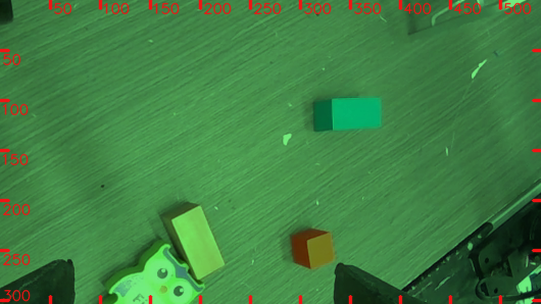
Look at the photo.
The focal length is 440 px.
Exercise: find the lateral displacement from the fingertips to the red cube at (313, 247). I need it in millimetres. right: 86
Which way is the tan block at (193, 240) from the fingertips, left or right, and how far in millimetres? left: 9
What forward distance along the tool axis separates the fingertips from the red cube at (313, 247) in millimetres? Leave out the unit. 128
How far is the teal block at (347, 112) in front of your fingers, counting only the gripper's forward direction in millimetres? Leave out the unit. 209
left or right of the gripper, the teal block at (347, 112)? right
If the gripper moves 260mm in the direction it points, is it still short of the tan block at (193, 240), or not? No.
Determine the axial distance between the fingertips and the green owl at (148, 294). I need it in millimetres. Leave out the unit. 78
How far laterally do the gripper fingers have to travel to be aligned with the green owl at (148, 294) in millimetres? left: 41
